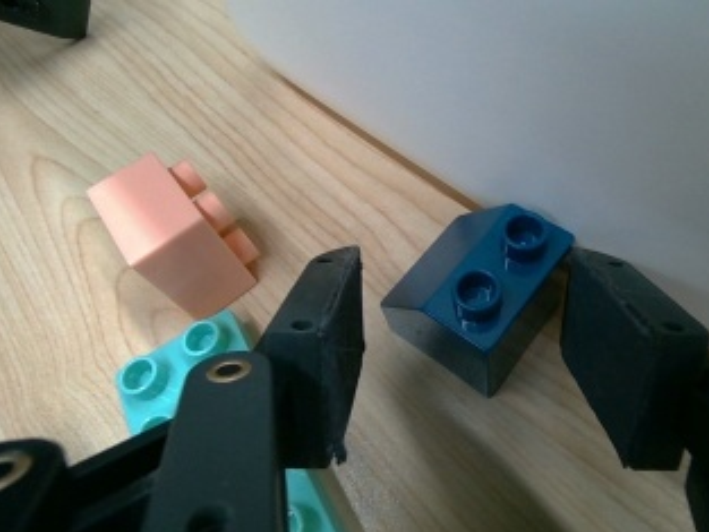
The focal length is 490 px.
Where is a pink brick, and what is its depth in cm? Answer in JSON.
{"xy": [175, 238], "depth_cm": 11.3}
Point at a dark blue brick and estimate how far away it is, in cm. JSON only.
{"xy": [479, 306], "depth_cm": 9.4}
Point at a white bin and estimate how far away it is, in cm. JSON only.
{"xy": [628, 136], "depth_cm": 7.6}
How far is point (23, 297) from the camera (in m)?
0.149
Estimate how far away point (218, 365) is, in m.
0.071
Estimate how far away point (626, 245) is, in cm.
8.4
